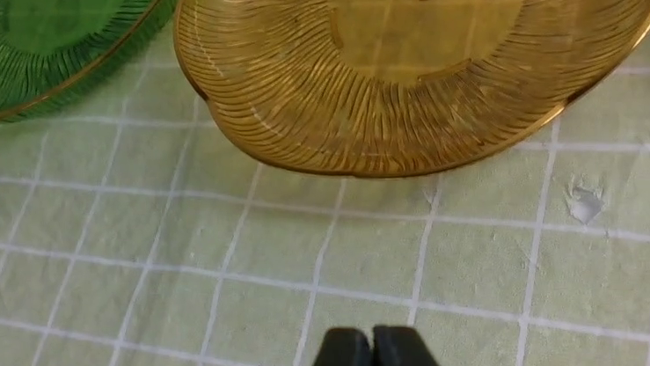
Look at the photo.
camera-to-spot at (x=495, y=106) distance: 36 centimetres
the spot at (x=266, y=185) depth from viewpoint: 40 centimetres
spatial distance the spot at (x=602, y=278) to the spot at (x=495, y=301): 4 centimetres
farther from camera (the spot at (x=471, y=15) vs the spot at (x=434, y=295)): the spot at (x=471, y=15)
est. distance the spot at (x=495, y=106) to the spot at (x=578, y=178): 5 centimetres
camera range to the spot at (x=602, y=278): 32 centimetres
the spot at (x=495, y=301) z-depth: 33 centimetres
